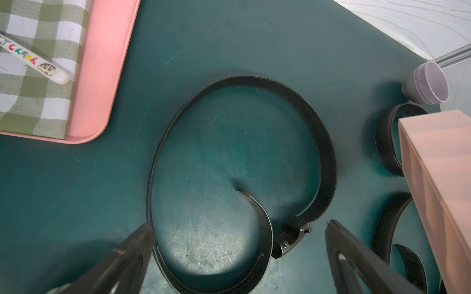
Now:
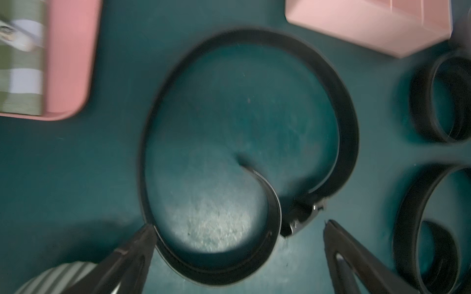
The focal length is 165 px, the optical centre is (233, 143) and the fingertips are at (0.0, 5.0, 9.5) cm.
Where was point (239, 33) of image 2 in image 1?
[239, 78]
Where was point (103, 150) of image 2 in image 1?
[115, 172]
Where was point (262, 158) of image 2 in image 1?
[256, 184]
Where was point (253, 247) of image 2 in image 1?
[246, 269]
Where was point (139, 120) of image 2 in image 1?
[150, 146]
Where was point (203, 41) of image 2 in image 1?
[211, 83]
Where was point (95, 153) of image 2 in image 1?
[107, 174]
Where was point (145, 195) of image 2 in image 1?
[149, 216]
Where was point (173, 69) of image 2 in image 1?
[185, 105]
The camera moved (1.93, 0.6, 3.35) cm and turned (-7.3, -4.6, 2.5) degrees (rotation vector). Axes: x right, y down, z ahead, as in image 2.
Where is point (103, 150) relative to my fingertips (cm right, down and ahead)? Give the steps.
Same point in image 1: (115, 172)
Lens distortion: small
Without the rotation = (115, 172) rotated by (7.3, 4.6, -2.5) degrees = (136, 154)
Disparity in x = 136 − 103 = 33 px
Pixels from centre = 136 − 233 = -97 px
Depth = (focal length × move right − pixels from centre × move ahead) ÷ disparity = (165 × 1.93 − (-97) × 3.35) ÷ 33 = (318.45 − (-324.95)) ÷ 33 = 643.4 ÷ 33 = 19.5 cm
Right of the camera = (x − centre x) × depth ÷ focal length = (103 − 233) × 19.5 ÷ 165 = -15.4 cm
Down from the camera = (y − centre y) × depth ÷ focal length = (150 − 143) × 19.5 ÷ 165 = 0.8 cm
Offset = (right, down, depth) − fingertips = (-15.4, 0.8, 19.5) − (0.0, 5.0, 9.5) = (-15.4, -4.2, 10.0) cm
Between the fingers? no
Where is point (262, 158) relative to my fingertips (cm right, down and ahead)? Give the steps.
Same point in image 1: (256, 184)
Lens distortion: small
Without the rotation = (256, 184) rotated by (7.3, 4.6, -2.5) degrees = (270, 161)
Disparity in x = 270 − 262 = 8 px, too small to triangulate
Depth ≈ 24.9 cm
Right of the camera ≈ 4.3 cm
Down from the camera ≈ 2.1 cm
Offset = (right, down, depth) − fingertips = (4.3, 2.1, 24.9) − (0.0, 5.0, 9.5) = (4.3, -2.9, 15.4) cm
Between the fingers? no
